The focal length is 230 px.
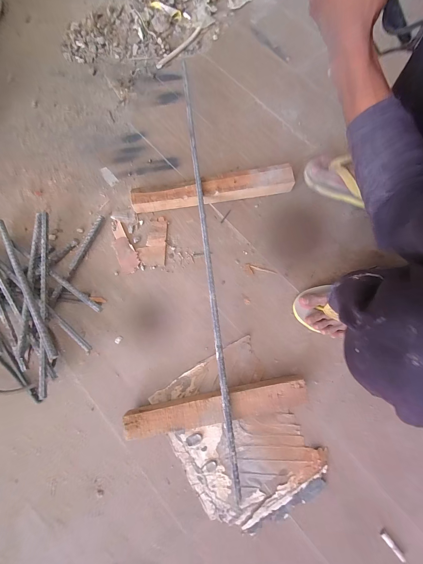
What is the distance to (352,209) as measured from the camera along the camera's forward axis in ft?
1.759

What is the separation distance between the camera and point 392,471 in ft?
1.345

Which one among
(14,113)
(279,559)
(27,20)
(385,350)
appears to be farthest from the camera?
(27,20)

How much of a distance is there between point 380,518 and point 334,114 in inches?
33.32

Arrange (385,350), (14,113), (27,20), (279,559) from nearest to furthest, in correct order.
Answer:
(385,350) < (279,559) < (14,113) < (27,20)

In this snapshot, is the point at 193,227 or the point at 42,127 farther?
the point at 42,127

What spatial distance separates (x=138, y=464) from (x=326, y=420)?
35.6 centimetres

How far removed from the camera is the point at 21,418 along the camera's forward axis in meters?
0.446

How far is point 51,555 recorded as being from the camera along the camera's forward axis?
393 millimetres

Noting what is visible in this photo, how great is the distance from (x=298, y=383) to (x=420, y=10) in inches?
45.79

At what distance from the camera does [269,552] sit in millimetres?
392

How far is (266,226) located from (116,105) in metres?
0.514

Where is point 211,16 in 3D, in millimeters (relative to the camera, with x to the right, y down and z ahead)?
(0, -784, 688)

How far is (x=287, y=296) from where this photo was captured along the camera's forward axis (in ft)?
1.617

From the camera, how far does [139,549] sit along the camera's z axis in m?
0.396

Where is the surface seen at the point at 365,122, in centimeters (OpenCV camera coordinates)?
(17.0, -17.6, 25.7)

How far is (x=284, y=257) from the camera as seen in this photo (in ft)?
1.695

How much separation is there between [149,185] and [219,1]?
0.658 meters

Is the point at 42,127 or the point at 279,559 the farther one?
the point at 42,127

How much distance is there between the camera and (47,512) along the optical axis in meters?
0.410

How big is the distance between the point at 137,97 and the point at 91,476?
875mm

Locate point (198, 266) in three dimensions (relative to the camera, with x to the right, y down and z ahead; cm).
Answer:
(-2.8, -3.4, 50.9)

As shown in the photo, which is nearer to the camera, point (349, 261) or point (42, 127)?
point (349, 261)
